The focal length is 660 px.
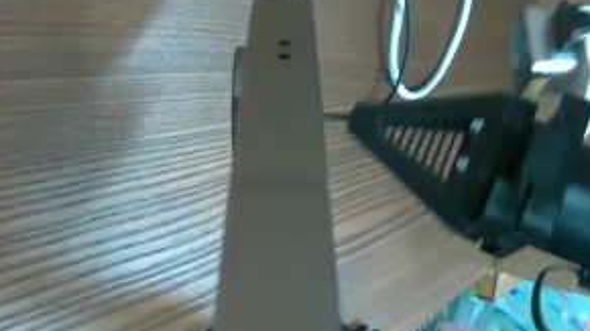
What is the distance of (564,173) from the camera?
0.921ft

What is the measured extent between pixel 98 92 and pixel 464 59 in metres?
0.477

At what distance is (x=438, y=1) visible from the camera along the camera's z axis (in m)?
0.636

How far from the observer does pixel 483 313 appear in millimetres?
2551

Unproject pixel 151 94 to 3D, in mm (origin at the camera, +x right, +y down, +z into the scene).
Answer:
(-82, -41, 371)

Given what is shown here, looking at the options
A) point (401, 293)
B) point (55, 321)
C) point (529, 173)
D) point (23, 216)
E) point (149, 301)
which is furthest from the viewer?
point (401, 293)

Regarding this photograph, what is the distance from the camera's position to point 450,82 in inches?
27.45

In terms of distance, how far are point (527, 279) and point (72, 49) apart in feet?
2.649

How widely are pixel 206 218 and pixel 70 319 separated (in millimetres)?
109

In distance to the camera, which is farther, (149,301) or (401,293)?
(401,293)

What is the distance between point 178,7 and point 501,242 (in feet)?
0.708

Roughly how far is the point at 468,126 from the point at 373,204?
287 millimetres

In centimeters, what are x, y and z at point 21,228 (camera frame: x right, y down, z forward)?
(-13.5, 3.1, 32.3)

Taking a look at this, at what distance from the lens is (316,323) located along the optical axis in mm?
75

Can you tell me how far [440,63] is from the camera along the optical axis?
2.190 ft

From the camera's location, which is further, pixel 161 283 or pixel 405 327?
pixel 405 327

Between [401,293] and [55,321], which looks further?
[401,293]

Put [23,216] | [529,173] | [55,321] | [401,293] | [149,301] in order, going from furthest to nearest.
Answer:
[401,293]
[149,301]
[55,321]
[23,216]
[529,173]

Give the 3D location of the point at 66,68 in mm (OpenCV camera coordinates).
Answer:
(-114, -49, 322)

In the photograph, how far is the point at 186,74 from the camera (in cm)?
39.0

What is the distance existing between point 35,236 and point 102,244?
4.5 cm

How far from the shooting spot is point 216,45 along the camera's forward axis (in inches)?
15.96

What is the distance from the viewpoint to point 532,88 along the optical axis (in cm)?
33.6
